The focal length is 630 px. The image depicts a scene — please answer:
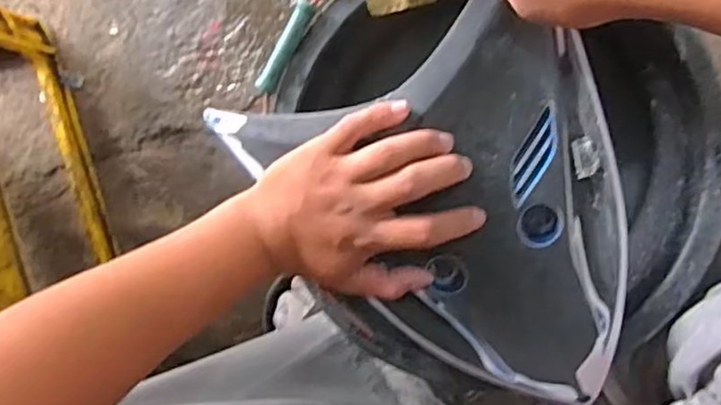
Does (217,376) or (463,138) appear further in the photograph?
(217,376)

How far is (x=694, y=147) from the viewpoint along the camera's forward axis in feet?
1.416

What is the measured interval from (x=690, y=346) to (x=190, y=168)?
23.35 inches

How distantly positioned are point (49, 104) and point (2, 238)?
19.6 cm

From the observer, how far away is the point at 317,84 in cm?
48.1

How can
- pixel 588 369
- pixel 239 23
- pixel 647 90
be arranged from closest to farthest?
pixel 588 369 < pixel 647 90 < pixel 239 23

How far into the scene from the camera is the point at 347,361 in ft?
1.913

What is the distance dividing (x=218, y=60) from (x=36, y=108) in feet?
0.822

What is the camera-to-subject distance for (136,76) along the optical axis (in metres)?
0.782

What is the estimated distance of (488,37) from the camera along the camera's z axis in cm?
39.7

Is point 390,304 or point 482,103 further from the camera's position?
point 390,304

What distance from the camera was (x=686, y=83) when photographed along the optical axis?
41.9 cm

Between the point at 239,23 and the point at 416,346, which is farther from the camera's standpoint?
the point at 239,23

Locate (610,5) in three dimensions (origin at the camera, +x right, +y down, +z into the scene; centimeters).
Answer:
(13.1, -10.3, 31.8)

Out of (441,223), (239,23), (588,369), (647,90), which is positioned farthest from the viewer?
(239,23)

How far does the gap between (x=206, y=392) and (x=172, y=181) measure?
14.36 inches

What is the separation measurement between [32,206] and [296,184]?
55.9 centimetres

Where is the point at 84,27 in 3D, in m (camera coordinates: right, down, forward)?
(-0.343, -0.219, 0.794)

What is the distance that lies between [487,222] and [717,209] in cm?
16.0

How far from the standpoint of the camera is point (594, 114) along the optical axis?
0.412 meters

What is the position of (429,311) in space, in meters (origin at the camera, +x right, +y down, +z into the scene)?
(0.051, 0.079, 0.457)

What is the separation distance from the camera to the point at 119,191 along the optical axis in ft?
2.607

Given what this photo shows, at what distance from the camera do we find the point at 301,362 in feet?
1.814
